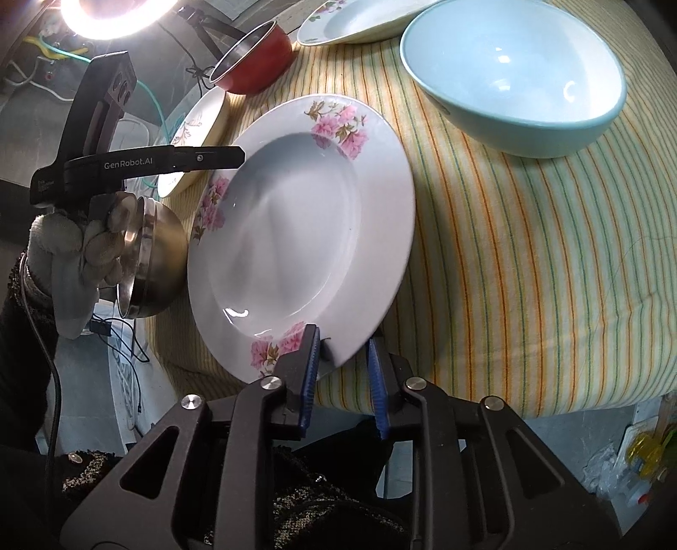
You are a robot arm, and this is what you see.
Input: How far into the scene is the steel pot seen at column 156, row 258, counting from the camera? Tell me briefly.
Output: 21.3 cm.
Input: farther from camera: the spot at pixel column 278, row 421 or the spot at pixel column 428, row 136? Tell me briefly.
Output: The spot at pixel column 428, row 136, it's more distant.
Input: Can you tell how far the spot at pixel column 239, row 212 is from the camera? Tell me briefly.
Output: It's roughly 20.3 cm from the lens.
